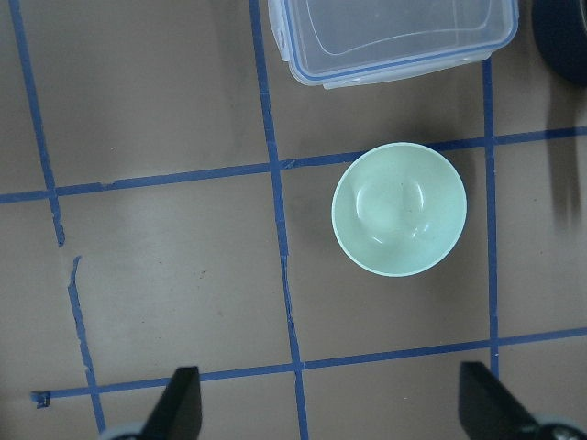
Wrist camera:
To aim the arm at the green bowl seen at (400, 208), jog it 10 cm to the right and 4 cm up.
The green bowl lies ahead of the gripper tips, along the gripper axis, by 32 cm.
